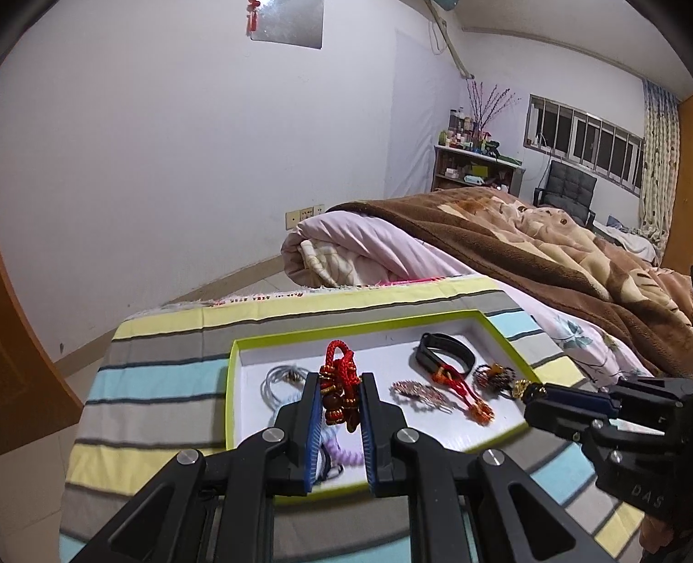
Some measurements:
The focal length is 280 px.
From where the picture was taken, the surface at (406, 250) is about 56.5 centimetres away.
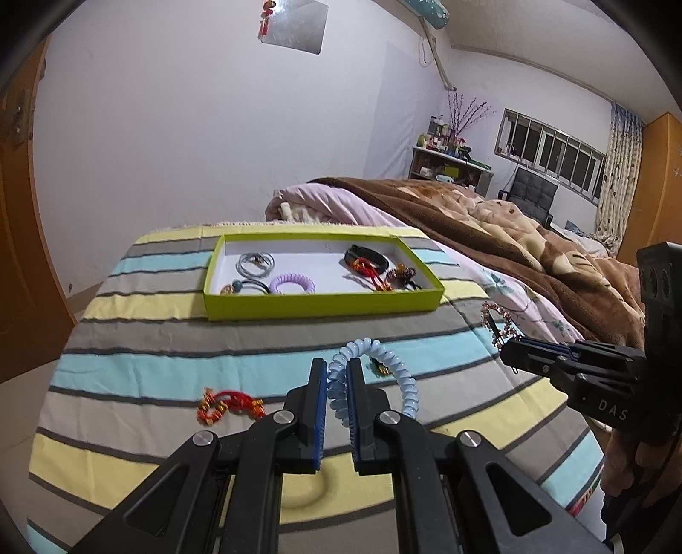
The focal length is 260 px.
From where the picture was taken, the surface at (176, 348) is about 21.5 centimetres away.
